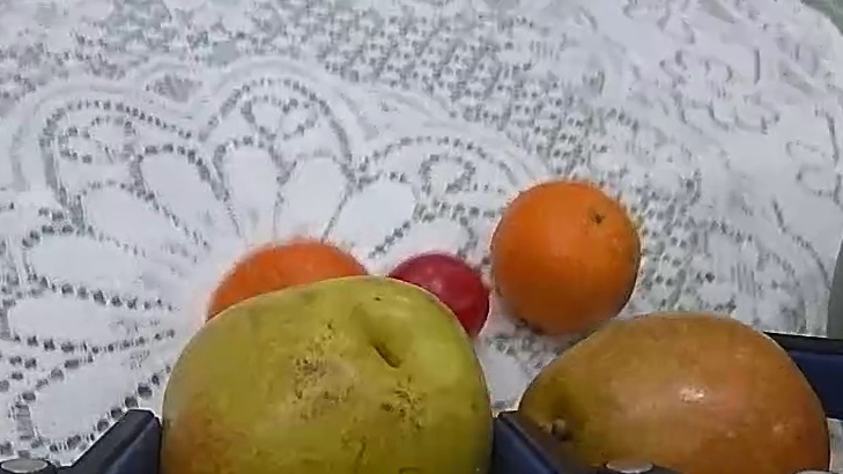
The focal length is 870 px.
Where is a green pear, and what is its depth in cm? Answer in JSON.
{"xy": [325, 419], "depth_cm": 12.5}
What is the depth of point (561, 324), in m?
0.251
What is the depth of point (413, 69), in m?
0.359
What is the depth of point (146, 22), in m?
0.350
